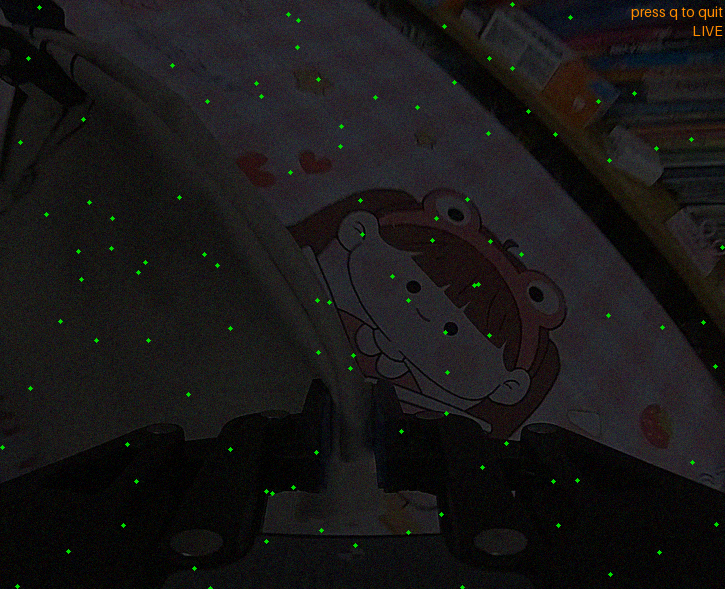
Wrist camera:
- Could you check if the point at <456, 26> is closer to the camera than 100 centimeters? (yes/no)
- yes
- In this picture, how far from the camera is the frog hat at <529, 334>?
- Roughly 34.6 centimeters from the viewpoint.
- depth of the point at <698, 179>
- Its depth is about 41.8 centimeters.
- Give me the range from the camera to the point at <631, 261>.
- The point at <631, 261> sits about 45.0 centimeters away.
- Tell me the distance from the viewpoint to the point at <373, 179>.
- I'd estimate 37.2 centimeters.
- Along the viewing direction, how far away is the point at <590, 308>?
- The depth is 38.0 centimeters.
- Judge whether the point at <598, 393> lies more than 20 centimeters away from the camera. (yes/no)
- yes
